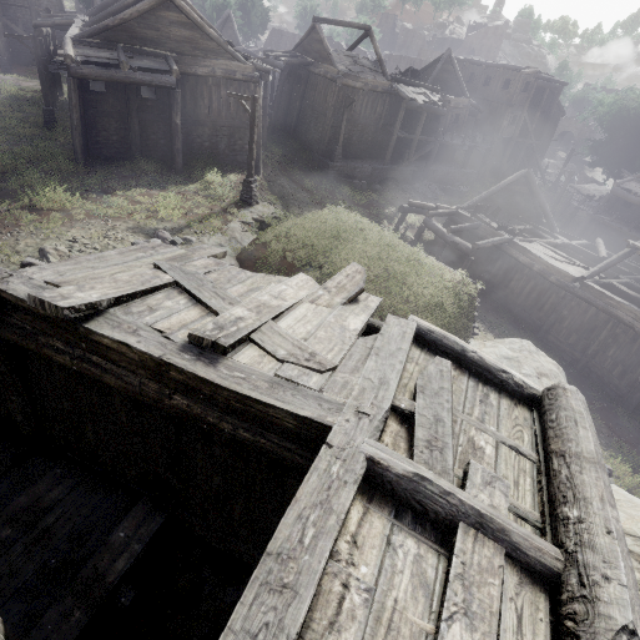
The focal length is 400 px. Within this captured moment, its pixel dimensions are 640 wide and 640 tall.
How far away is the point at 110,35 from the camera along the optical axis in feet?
63.9

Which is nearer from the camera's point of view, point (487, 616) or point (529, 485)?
point (487, 616)

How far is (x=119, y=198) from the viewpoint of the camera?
17.5 metres

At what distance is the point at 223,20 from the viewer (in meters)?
46.2

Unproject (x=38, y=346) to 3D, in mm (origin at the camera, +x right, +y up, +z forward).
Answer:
(-3261, -306, 4582)

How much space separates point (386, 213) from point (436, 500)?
95.5 ft

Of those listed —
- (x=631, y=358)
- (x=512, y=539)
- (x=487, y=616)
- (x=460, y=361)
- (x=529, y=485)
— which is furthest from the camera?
(x=631, y=358)

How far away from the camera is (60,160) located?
19.0 meters

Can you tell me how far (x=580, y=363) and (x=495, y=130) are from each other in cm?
2955

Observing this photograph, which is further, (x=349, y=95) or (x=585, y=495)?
(x=349, y=95)

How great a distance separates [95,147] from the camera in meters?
21.6

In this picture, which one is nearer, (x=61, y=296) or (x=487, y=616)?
(x=487, y=616)

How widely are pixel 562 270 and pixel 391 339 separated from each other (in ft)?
65.0

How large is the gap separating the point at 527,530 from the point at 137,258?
19.3 feet

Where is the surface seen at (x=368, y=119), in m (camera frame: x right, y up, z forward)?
(4.00, 16.56, 33.25)

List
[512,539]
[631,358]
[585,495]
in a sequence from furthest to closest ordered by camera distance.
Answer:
[631,358] → [585,495] → [512,539]

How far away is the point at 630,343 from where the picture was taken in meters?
18.0

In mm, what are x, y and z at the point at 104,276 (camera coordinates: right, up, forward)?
(-2759, 554, 5083)

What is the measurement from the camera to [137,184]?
776 inches

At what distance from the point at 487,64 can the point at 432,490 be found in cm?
4778

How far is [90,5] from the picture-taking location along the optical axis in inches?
1767

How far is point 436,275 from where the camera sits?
1701 cm

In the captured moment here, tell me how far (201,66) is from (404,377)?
23.4 metres
